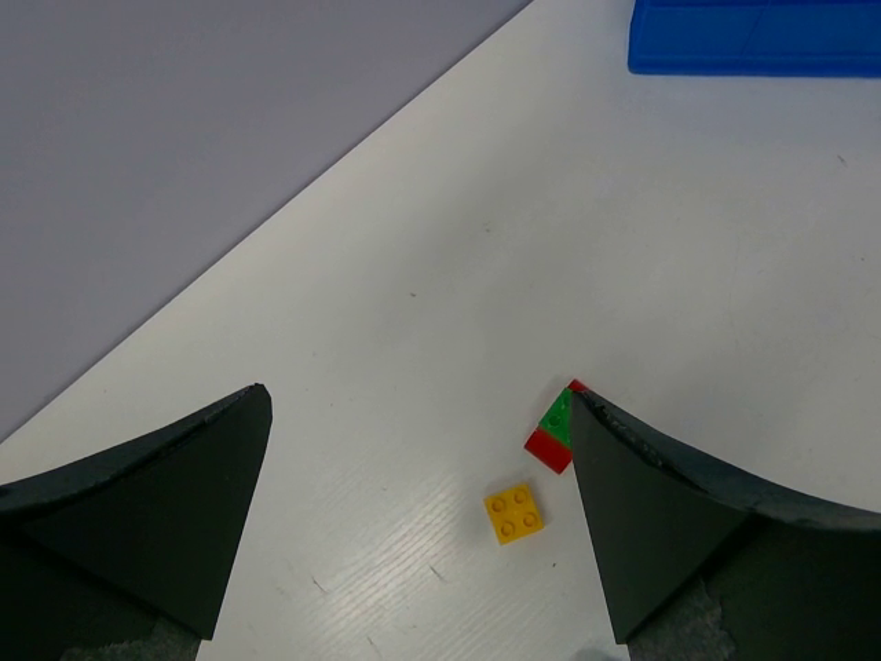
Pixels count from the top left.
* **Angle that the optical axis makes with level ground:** 71°
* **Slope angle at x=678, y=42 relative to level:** 89°
